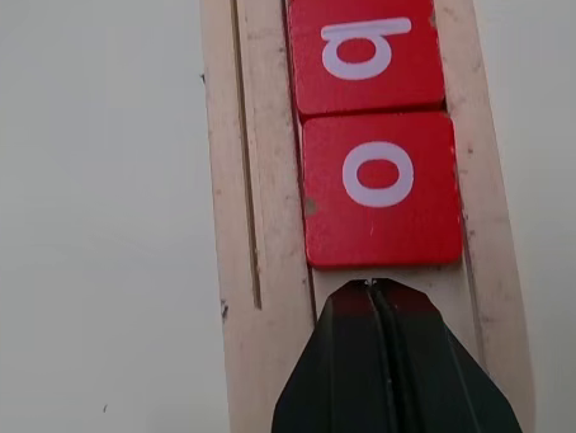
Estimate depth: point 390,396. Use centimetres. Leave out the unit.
6.1
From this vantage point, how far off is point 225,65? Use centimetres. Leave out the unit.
11.7
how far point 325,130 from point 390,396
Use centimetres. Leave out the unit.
6.1
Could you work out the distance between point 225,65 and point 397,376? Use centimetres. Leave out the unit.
8.2
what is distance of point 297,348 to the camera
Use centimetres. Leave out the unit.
9.7
